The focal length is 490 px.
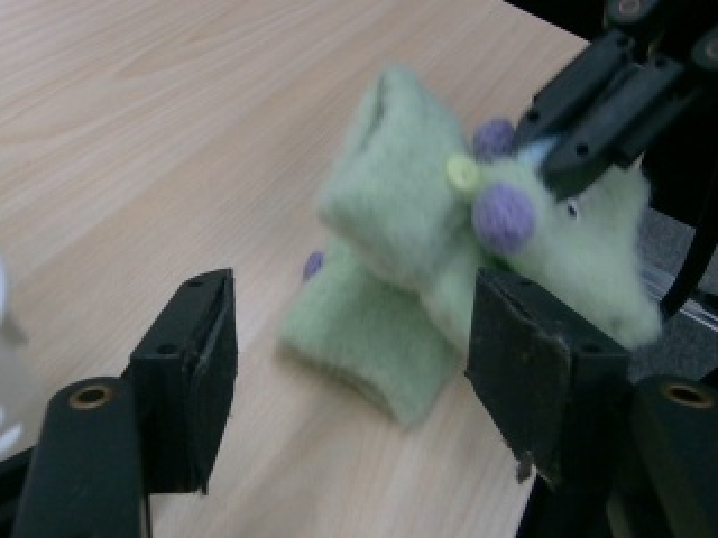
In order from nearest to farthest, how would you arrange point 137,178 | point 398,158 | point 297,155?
point 398,158, point 137,178, point 297,155

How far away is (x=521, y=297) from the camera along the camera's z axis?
3.39 inches

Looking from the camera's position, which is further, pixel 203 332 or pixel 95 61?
pixel 95 61

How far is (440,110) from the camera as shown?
0.139 metres

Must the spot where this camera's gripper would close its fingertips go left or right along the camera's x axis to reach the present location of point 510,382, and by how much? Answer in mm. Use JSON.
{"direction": "right", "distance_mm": 26}

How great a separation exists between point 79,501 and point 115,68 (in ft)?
0.828

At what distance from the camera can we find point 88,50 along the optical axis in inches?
9.63

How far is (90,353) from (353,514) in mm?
102

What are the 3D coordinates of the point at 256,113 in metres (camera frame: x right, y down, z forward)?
(-0.053, -0.081, 0.248)

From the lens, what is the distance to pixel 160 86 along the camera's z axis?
0.242 metres

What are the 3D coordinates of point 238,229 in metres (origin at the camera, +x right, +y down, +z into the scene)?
(-0.051, -0.017, 0.204)

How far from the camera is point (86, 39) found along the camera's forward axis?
0.818 feet

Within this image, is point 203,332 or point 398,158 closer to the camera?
point 203,332

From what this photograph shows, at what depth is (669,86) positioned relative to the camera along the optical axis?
0.127 meters

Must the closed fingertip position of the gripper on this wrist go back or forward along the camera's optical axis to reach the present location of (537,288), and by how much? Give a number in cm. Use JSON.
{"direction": "back", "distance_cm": 2.4}

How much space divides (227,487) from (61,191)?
0.449 ft

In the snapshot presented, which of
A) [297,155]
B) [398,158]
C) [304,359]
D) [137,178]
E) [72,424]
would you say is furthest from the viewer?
[297,155]

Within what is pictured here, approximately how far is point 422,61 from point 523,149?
20.6 centimetres

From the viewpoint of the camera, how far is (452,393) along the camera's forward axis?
186 millimetres

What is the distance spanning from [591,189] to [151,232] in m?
0.157

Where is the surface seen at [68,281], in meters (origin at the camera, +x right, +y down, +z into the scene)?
(-0.108, 0.005, 0.171)

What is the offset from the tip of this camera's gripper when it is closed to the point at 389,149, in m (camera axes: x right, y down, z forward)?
(0.008, -0.038, 0.009)

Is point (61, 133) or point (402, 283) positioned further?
point (61, 133)

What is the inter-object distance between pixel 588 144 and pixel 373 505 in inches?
4.84

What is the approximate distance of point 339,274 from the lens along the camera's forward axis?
0.179m

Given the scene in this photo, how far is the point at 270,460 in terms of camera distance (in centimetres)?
15.5

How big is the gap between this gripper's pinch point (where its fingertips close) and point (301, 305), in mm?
66
